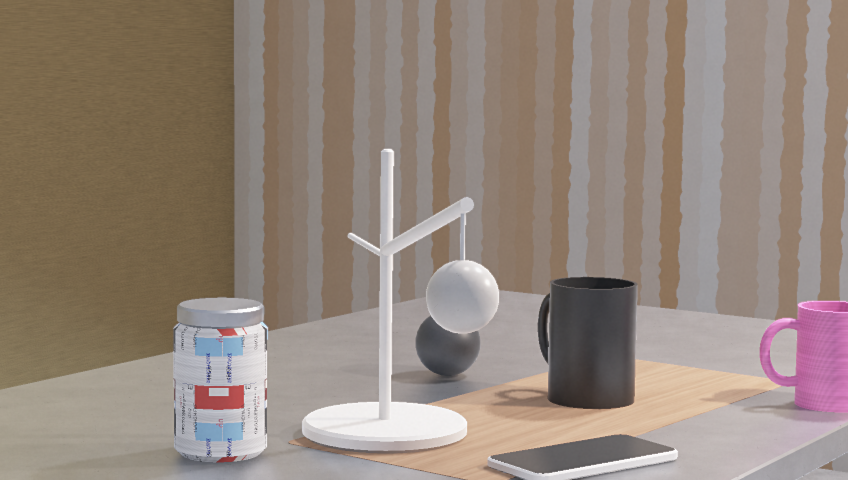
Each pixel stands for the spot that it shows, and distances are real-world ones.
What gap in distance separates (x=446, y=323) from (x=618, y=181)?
3835 millimetres

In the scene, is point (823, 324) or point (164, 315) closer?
point (823, 324)

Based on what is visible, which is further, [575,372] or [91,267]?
[91,267]

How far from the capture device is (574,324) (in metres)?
1.657

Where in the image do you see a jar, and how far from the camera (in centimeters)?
(220, 379), 143.4 centimeters

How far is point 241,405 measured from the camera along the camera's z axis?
1442 mm

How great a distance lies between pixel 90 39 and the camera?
5259mm

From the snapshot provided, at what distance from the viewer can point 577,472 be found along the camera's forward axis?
1.406m

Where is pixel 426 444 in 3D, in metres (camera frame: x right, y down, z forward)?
(0.002, 0.171, 1.488)

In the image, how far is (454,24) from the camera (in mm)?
5389

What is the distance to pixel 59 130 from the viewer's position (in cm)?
517.6

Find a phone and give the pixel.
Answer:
(582, 458)

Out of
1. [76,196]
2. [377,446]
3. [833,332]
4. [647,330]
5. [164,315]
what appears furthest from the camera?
[164,315]

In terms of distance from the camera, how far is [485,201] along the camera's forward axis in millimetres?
5392

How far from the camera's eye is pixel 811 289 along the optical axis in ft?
15.983

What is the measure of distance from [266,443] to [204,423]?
6.3cm

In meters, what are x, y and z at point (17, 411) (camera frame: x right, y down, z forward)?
(-0.372, 0.157, 1.626)

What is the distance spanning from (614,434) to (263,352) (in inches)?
12.81

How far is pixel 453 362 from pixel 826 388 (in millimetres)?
368
